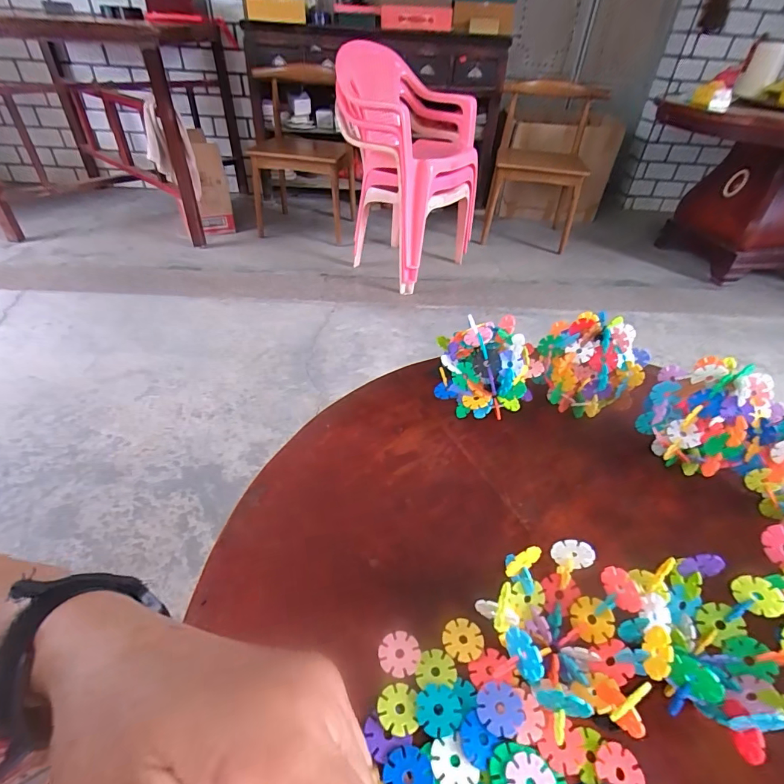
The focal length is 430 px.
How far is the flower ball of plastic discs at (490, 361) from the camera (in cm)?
51.6
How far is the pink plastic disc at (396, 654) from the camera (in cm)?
33.0
